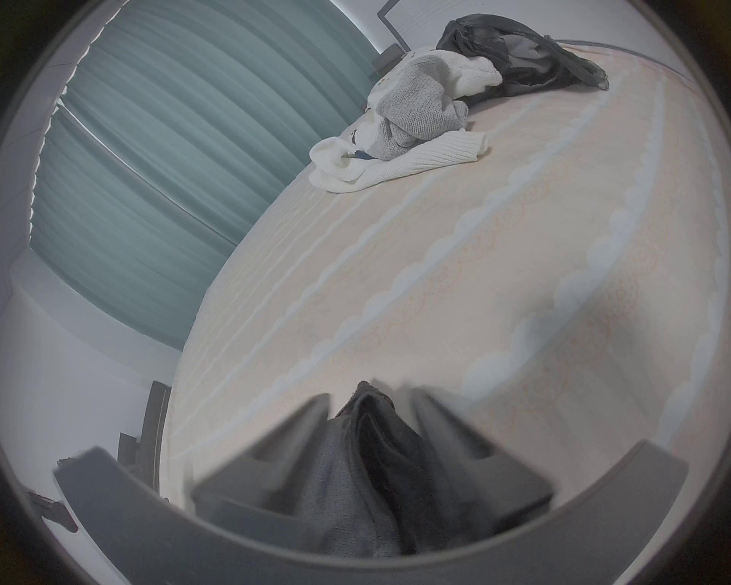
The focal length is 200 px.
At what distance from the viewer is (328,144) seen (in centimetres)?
27.2

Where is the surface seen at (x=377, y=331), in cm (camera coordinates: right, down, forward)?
(0.8, 2.5, 12.5)

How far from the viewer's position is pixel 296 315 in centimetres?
19.9

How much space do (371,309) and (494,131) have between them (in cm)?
22.5

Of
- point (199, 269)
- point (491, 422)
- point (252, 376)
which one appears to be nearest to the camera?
point (491, 422)

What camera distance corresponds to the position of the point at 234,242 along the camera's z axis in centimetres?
133.6

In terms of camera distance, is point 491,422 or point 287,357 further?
point 287,357

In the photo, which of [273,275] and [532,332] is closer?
[532,332]

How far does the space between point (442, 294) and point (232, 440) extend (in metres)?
0.270

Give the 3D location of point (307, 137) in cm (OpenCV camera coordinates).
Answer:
(-38.2, -103.0, 106.5)

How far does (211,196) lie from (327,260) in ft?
4.870

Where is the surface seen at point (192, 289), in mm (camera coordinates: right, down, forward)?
(-1550, -36, 1413)

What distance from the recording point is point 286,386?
0.154m

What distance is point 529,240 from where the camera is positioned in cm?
8.8

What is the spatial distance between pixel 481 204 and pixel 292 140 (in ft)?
4.708

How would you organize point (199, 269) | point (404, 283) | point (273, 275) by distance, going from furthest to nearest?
point (199, 269), point (273, 275), point (404, 283)

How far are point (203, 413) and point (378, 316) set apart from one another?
1.258 ft

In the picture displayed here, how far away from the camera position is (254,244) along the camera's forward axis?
0.610 meters

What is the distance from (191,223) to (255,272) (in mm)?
1348

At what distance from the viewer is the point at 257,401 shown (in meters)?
0.171

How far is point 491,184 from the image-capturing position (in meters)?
0.121

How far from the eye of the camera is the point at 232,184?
3.544 feet

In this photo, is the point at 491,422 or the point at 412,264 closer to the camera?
the point at 491,422
